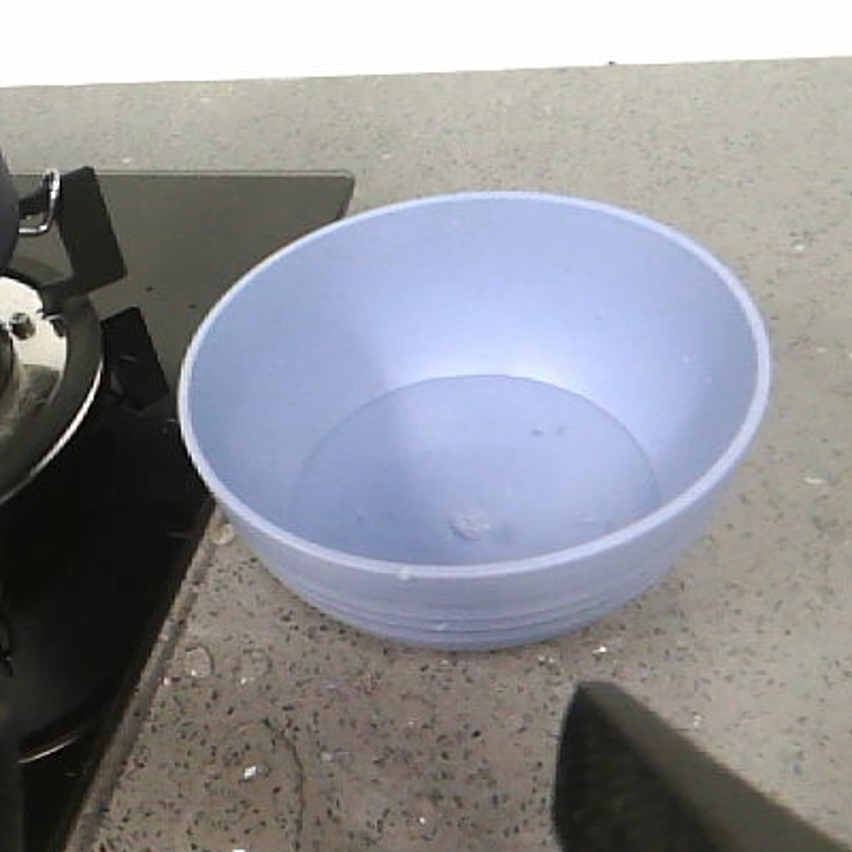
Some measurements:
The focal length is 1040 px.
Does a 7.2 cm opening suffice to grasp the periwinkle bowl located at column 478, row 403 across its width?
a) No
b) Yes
a

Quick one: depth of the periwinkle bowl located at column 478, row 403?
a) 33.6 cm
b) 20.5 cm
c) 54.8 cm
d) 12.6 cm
a

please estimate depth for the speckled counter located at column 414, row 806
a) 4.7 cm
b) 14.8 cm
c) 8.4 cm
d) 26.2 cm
d

